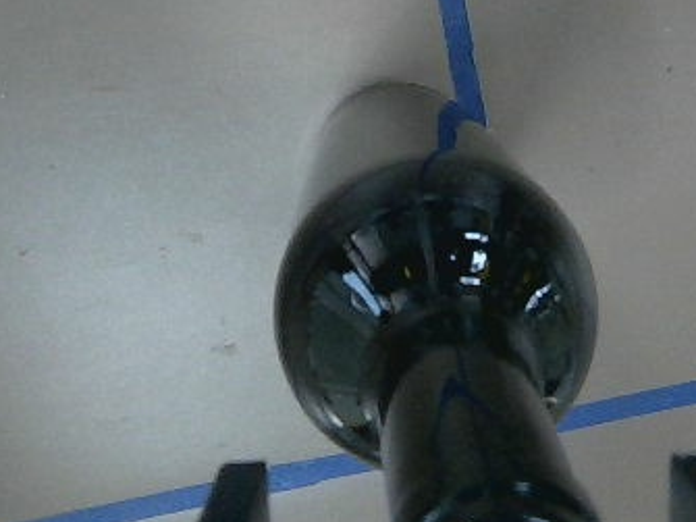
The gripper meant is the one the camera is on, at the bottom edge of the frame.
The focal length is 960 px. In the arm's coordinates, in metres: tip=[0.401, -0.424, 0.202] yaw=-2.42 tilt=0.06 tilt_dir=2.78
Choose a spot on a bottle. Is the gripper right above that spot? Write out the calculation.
Bottle: at (439, 308)
Spot straight below the gripper: (411, 221)
Error right in the image ~ -0.003 m
Error up in the image ~ 0.025 m, after correcting for the viewing angle (in raw pixels, the point is below the landing spot)
Image right, in the arm's axes = (cos(yaw), sin(yaw)) = (cos(-2.42), sin(-2.42)) = (-0.751, -0.661)
Image up, in the arm's axes = (-sin(yaw), cos(yaw)) = (0.661, -0.751)
Move = error right * image right + error up * image up = -0.003 * (-0.751, -0.661) + 0.025 * (0.661, -0.751) = (0.019, -0.017) m
Target = tip + move = (0.401, -0.424) + (0.019, -0.017) = (0.420, -0.441) m
Distance to move = sqrt(0.019**2 + (-0.017)**2) = 0.025 m
Lined up (within 0.02 m)? 0.025 >= 0.02, so no
